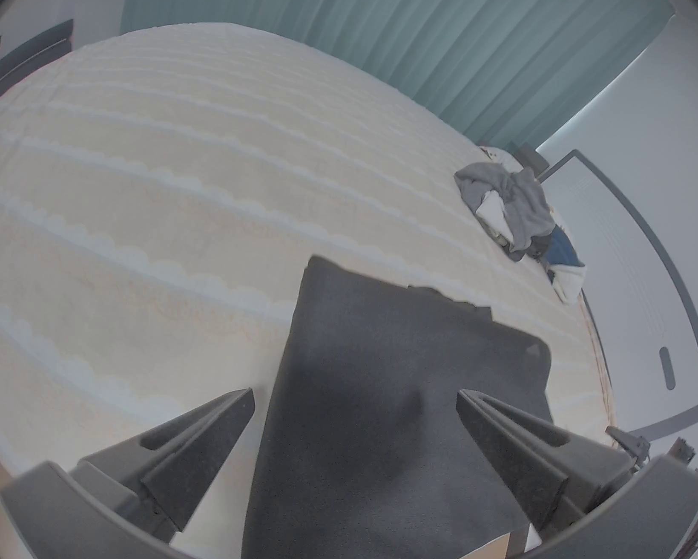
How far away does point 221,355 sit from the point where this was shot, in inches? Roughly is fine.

4 inches

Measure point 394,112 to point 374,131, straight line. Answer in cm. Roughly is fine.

27 centimetres

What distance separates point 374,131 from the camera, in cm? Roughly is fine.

37 centimetres

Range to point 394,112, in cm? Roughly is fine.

54 centimetres

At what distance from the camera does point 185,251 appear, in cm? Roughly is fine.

13 centimetres

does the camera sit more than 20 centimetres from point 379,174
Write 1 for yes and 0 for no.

1

